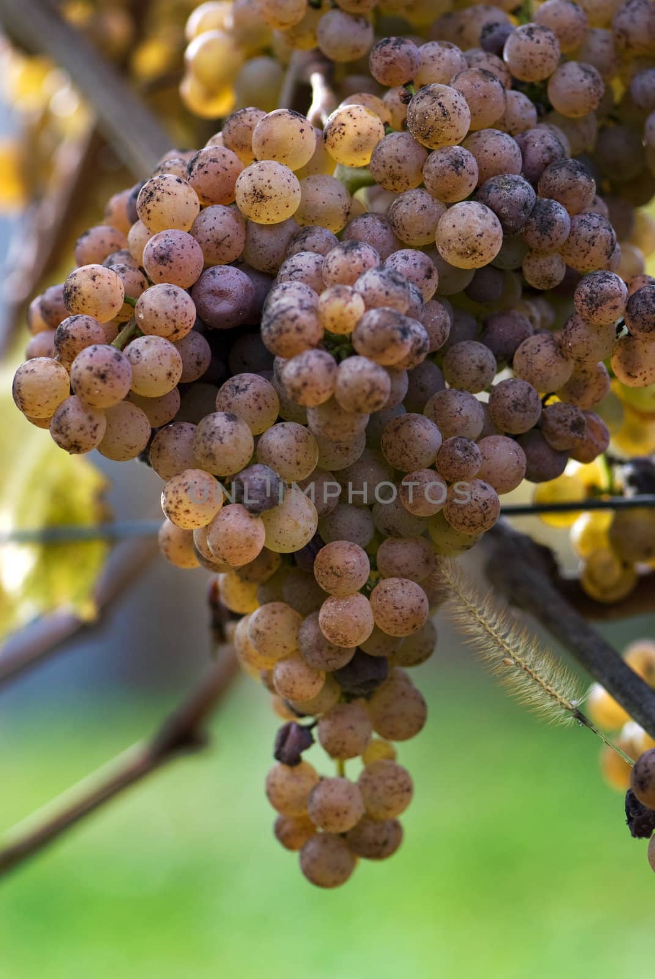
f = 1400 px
Operator: The single grape at (267, 192) — how wide is it in reality in inches?
Robot: 0.6
Operator: Find the depth of the grape stem at (320, 92). Give it in inches.
Robot: 14.5
Operator: how far between the single grape at (267, 192) and the green stem at (602, 737)
Give it in inches.
Robot: 5.6
